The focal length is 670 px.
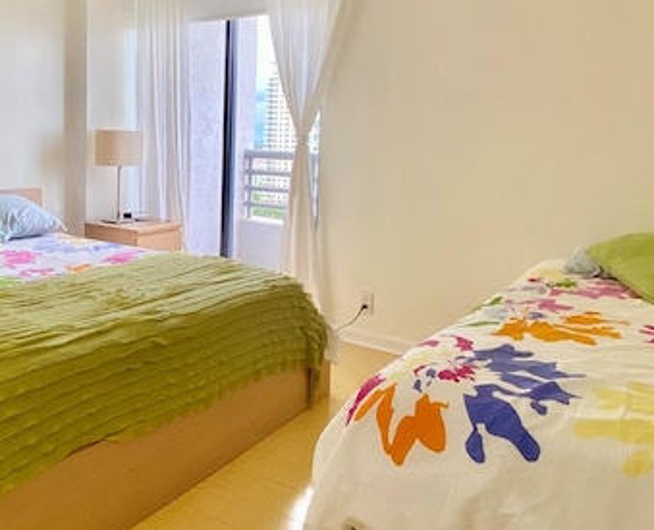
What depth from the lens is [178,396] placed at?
2.10 meters

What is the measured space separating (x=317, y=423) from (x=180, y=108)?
242cm

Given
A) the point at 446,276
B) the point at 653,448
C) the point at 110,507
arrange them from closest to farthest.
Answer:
the point at 653,448, the point at 110,507, the point at 446,276

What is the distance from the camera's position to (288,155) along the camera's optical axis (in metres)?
4.33

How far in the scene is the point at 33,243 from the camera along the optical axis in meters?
3.31

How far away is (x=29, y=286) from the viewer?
2.39 m

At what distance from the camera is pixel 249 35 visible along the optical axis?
4367mm

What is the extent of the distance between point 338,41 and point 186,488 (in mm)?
2542

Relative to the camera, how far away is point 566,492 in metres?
1.27

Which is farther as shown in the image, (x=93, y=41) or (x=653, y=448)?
(x=93, y=41)

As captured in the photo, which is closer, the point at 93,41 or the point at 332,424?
the point at 332,424

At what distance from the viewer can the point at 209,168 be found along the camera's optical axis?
14.5 ft

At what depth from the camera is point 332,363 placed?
10.8ft

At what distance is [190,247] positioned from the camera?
178 inches

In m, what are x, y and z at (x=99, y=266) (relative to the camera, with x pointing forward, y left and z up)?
(2.84, 1.01, -0.01)

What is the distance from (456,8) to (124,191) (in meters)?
2.41

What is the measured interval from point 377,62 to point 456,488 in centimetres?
279

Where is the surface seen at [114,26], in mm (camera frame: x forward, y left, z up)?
(4249, 1411, 1592)

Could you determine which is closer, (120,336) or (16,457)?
(16,457)

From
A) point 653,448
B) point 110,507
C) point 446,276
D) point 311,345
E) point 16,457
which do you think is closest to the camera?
point 653,448

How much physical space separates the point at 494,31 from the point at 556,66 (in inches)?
13.4

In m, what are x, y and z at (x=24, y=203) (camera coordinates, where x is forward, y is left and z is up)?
(3.48, 1.68, 0.34)

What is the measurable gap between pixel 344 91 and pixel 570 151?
1203 mm
